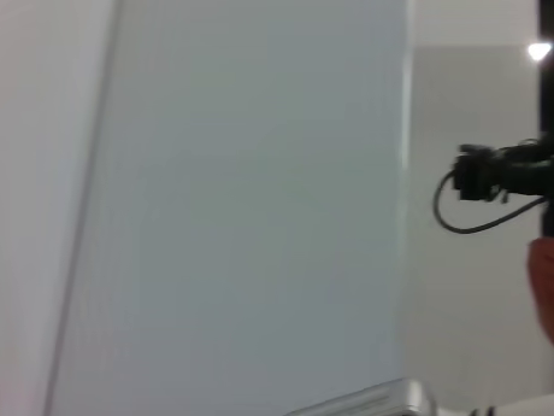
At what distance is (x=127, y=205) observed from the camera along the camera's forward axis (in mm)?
901

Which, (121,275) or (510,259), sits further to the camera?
(510,259)

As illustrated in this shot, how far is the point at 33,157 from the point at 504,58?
161.2 cm

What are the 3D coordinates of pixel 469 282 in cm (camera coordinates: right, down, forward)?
(51.0, 19.9, 195.1)

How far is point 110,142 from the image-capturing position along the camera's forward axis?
0.925m

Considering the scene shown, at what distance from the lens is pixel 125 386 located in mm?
843

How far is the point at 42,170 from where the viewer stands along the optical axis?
2.679ft

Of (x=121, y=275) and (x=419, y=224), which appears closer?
(x=121, y=275)

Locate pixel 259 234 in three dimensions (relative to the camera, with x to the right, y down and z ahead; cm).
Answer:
(-2.1, 3.2, 87.1)

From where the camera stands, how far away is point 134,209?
0.899 m

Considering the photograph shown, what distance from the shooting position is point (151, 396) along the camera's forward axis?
0.837 m

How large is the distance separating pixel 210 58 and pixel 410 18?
25.6 cm

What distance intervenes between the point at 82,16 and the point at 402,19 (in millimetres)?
392

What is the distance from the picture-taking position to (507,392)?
1.874 meters

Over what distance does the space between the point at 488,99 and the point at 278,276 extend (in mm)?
1394

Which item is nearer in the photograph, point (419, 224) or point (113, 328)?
point (113, 328)

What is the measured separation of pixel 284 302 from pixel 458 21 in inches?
60.11

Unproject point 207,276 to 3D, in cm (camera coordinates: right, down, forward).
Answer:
(-8.2, 8.1, 86.5)

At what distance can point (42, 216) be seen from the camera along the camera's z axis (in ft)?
2.692

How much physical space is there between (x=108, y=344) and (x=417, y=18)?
159.5 cm

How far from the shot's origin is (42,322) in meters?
0.829
